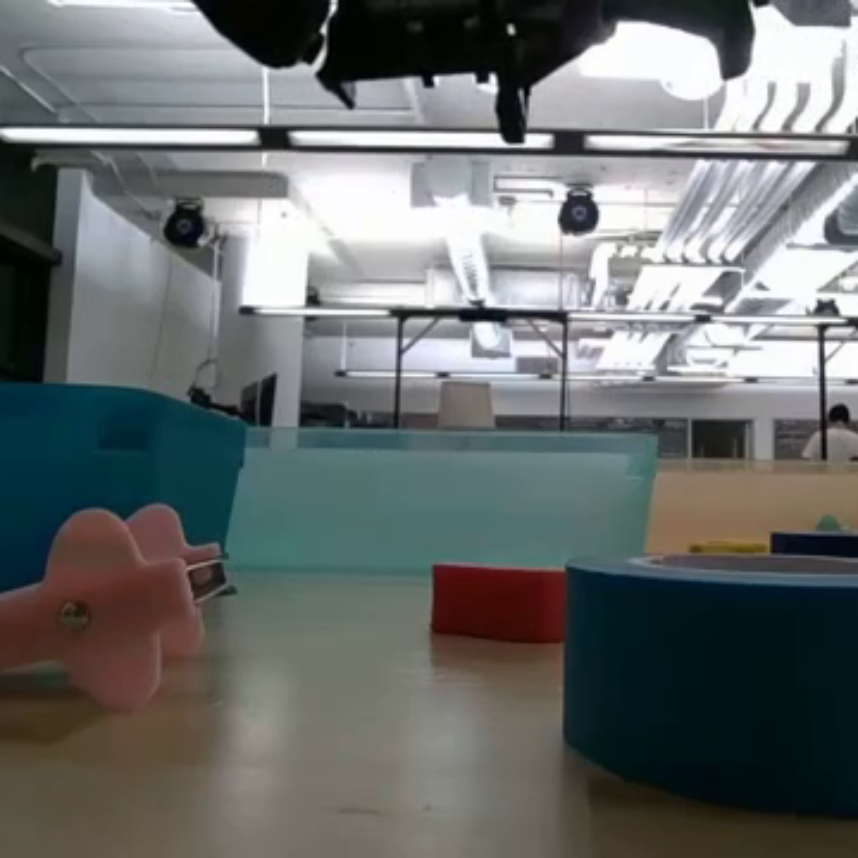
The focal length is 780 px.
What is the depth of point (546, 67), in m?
0.58
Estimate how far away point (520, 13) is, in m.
0.54
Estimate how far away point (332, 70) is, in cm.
58.0
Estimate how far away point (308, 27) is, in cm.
54.4
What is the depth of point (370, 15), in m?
0.57
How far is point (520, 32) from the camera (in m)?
0.55
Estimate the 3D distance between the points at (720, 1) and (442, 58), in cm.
20.3
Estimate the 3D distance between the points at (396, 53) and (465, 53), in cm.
5.2
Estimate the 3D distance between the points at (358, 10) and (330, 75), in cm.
5.0
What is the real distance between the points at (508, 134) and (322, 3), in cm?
16.6
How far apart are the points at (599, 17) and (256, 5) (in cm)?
23.7
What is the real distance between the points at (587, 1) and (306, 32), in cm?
20.1
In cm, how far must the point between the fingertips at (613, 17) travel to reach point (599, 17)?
1.5
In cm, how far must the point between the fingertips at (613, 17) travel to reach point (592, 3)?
1.9
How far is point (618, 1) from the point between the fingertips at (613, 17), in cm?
2.2
